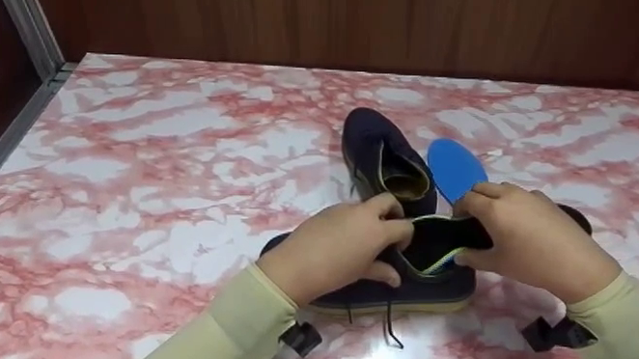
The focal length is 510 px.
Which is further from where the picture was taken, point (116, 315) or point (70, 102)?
point (70, 102)

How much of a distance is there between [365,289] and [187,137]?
1.279 feet

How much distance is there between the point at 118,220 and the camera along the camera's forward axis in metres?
0.705

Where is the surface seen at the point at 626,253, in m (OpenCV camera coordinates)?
(0.419, 0.102, 0.658)

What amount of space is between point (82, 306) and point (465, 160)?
54.0 cm

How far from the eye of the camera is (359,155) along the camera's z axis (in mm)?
712

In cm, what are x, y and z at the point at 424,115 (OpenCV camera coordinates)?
(18.0, -10.8, 84.6)

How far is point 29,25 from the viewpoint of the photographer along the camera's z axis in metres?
0.895

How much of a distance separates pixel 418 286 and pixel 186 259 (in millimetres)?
292

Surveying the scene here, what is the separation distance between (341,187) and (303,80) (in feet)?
0.860

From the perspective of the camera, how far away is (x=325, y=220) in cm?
51.4

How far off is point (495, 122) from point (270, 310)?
546 mm

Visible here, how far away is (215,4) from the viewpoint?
2.834 ft

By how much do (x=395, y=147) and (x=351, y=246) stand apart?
0.212 metres

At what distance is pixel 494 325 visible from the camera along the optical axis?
0.592m

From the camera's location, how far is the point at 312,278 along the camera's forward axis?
1.602ft

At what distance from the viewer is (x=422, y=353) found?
1.875 feet

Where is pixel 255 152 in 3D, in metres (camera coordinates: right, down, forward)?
(-0.095, -0.042, 0.789)

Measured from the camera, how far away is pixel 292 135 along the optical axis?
0.811m
